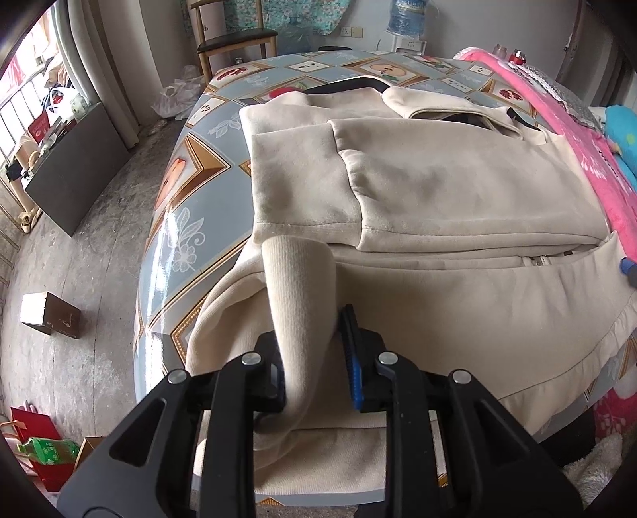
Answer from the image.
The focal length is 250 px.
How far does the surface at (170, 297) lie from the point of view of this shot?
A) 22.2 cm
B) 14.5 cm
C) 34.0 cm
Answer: B
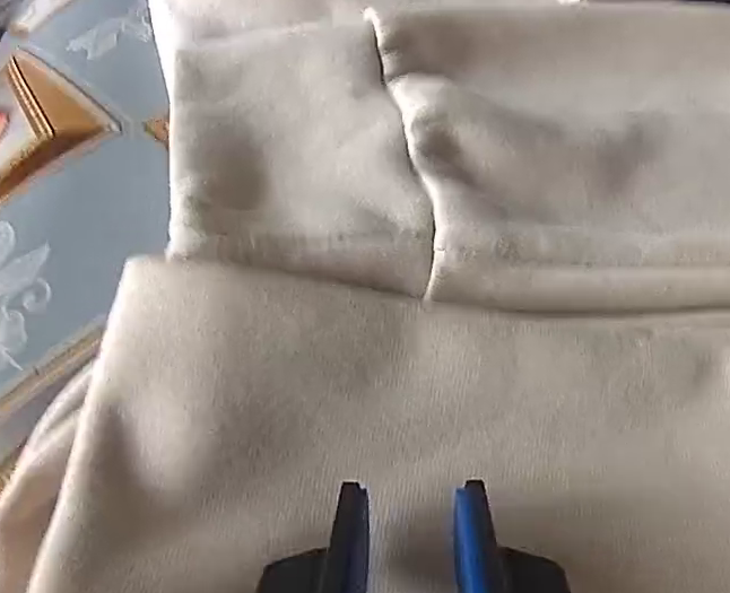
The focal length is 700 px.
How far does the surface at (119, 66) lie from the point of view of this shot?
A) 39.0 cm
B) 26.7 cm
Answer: B
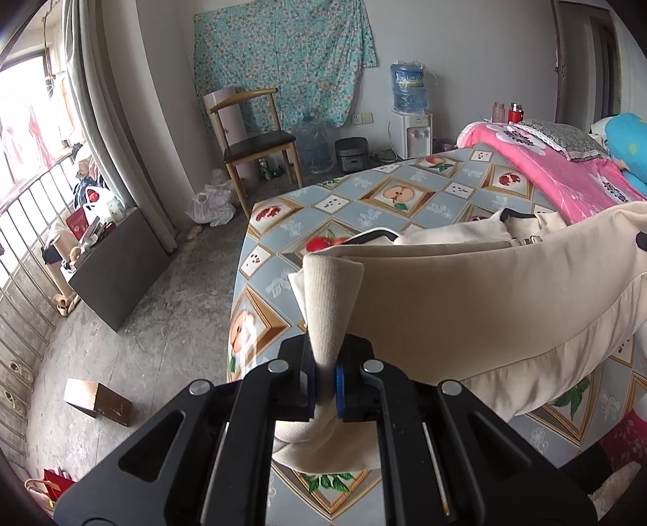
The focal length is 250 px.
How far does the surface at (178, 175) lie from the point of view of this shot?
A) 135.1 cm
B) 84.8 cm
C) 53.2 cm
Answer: A
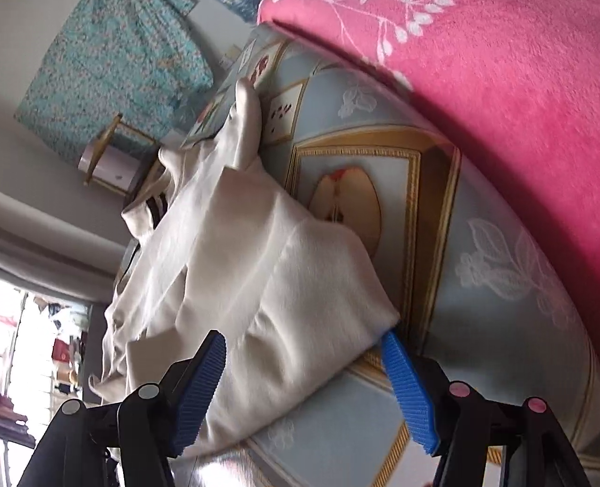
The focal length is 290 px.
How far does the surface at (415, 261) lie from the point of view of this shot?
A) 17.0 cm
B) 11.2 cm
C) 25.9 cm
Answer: B
